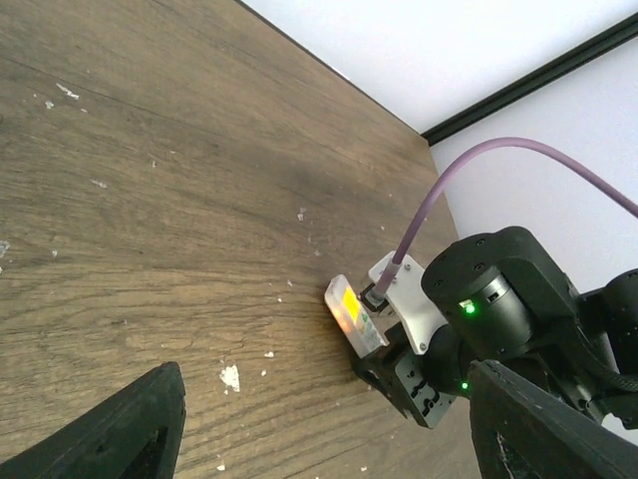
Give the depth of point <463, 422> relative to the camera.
Estimated at 21 inches.
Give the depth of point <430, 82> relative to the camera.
Estimated at 30 inches.
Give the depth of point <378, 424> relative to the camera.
Estimated at 16 inches.
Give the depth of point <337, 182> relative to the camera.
Estimated at 20 inches.
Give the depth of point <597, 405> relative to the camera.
Estimated at 9 inches.
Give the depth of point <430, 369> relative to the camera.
Estimated at 12 inches.
